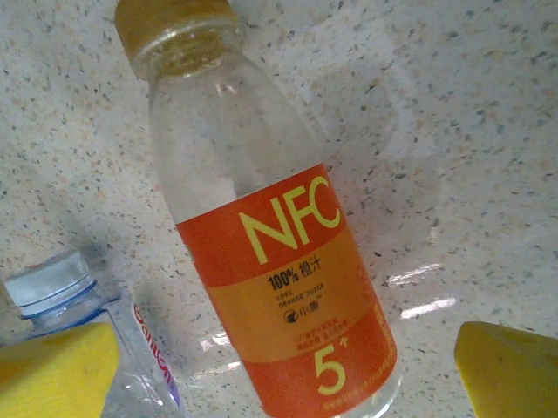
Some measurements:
**Starting at the gripper's fingertips, how far do you go along each camera axis (x right, y down, z forward) to get to the crushed barcode bottle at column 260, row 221? Answer in millimeters as x, y, z.**
(-7, -32, 10)

**Express the location of the orange label relative to the camera as a 3D vector in millimeters, with the axes being x right, y down, z forward.**
(0, 16, 103)

